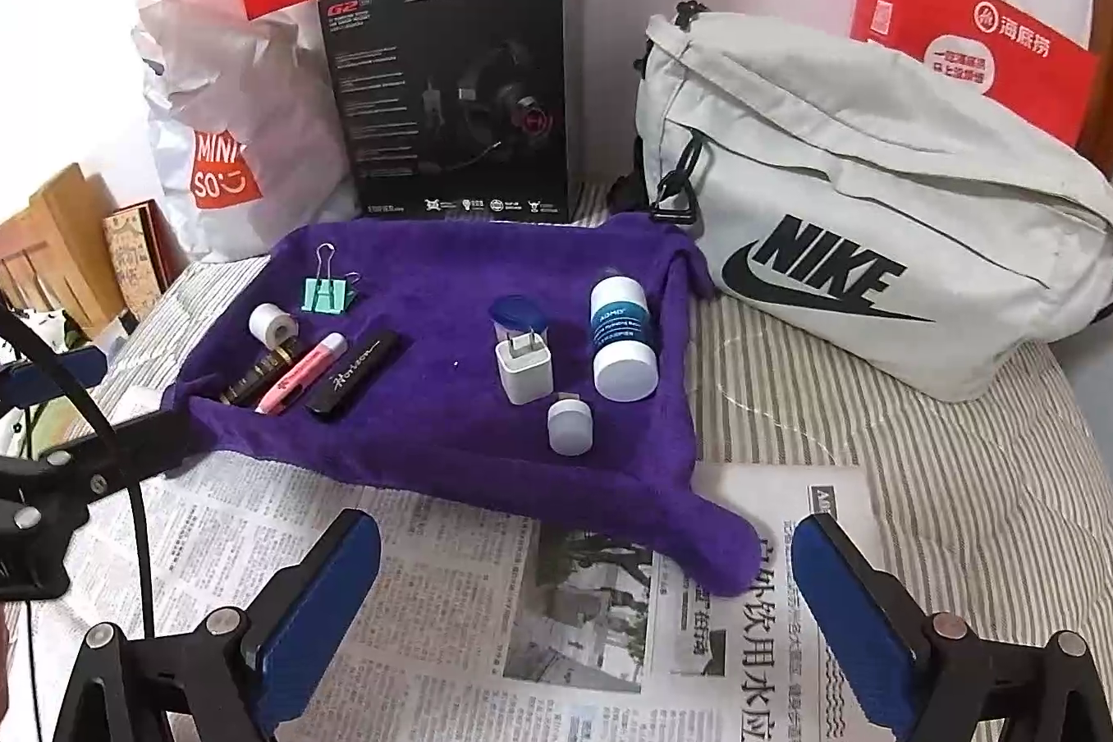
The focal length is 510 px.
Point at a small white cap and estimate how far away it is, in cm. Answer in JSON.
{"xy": [628, 364], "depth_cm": 27.0}
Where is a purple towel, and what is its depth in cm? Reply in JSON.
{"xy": [437, 428], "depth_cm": 28.0}
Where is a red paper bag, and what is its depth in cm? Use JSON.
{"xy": [915, 8], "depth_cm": 24.1}
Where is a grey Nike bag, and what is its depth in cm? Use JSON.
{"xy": [856, 194], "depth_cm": 26.0}
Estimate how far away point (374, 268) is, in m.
0.385
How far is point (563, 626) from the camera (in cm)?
20.7
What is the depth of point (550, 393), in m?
0.296
